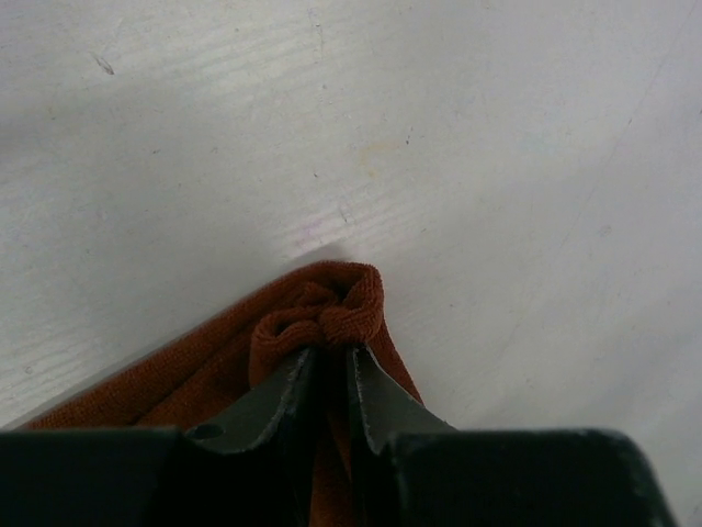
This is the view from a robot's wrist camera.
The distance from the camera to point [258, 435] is 6.8 cm.
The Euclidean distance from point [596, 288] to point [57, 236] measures 22.3 cm.
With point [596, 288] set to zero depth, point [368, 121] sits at -6.8 cm.
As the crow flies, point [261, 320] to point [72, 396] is 6.2 cm.
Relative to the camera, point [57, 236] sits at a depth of 11.8 cm.
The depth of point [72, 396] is 13.1 cm.
